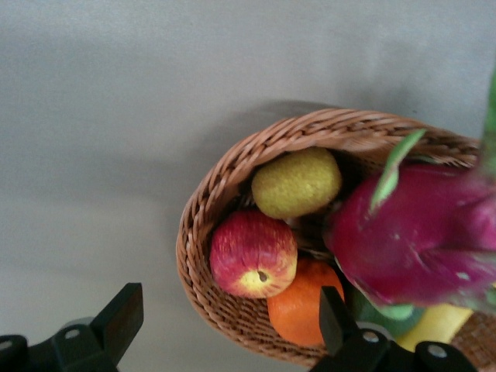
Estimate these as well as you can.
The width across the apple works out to 6.7 centimetres.
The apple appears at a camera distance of 21.8 centimetres.
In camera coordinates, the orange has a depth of 24.4 centimetres.
